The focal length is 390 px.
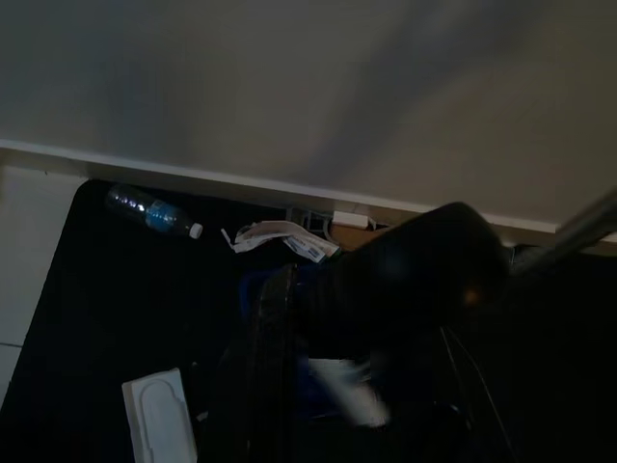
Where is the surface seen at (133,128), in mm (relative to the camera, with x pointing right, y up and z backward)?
(-268, 153, -579)

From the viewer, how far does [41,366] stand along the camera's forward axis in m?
0.653

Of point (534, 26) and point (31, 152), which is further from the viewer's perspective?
point (31, 152)

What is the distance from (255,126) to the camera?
1.759ft

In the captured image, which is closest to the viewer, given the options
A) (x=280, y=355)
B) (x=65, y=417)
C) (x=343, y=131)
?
(x=280, y=355)

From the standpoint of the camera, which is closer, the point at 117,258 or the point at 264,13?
the point at 264,13

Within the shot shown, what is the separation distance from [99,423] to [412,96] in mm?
689

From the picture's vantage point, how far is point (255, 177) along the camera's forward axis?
2.243 ft

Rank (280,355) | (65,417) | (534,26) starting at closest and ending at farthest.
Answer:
(280,355) < (534,26) < (65,417)

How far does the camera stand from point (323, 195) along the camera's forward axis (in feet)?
2.305

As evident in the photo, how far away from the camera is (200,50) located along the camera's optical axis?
41.5cm

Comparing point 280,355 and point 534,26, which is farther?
point 534,26

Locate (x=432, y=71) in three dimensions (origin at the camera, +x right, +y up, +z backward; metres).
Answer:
(0.124, 0.167, -0.408)

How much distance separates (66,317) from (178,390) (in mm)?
237

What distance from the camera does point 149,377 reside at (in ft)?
2.164

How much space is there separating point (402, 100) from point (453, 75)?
0.064m

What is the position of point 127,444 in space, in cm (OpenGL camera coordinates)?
(-30.4, -34.8, -63.6)

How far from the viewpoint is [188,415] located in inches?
25.59

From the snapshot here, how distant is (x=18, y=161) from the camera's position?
72.1 cm

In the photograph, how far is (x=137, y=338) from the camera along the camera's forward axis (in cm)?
67.9

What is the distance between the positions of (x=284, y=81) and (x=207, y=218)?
372 mm

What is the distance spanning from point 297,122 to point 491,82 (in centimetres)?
23.4

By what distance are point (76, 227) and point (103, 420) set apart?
34.3cm
